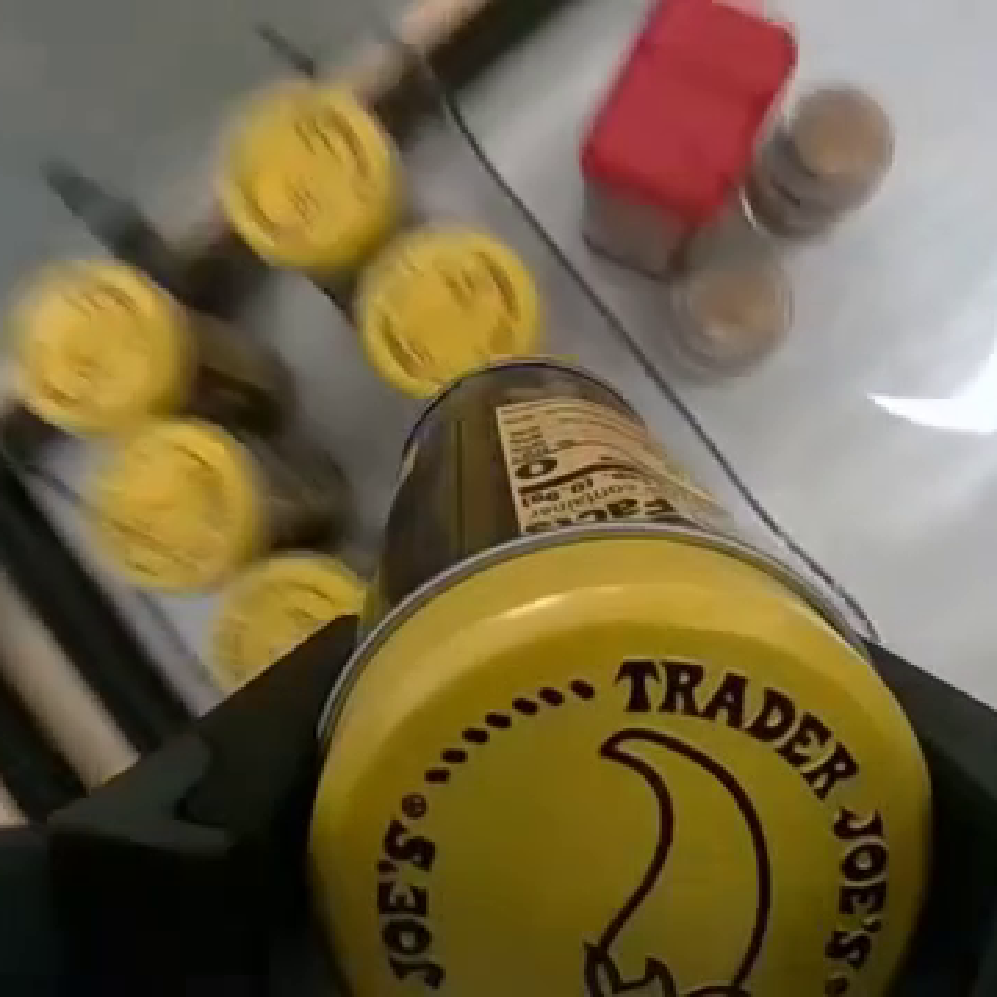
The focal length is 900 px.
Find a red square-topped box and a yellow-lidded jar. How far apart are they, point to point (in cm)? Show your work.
Red square-topped box: at (707, 67), depth ≈ 26.2 cm
Yellow-lidded jar: at (450, 294), depth ≈ 23.9 cm
Gap in the image plane ≈ 10.4 cm
Depth gap = 26.2 − 23.9 = 2.3 cm
Straight-line distance = √(gap in the image plane² + depth gap²) = √(10.4² + 2.3²) = 10.7 cm
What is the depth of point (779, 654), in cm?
6.4
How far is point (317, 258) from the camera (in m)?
0.246
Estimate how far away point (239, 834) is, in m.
0.060
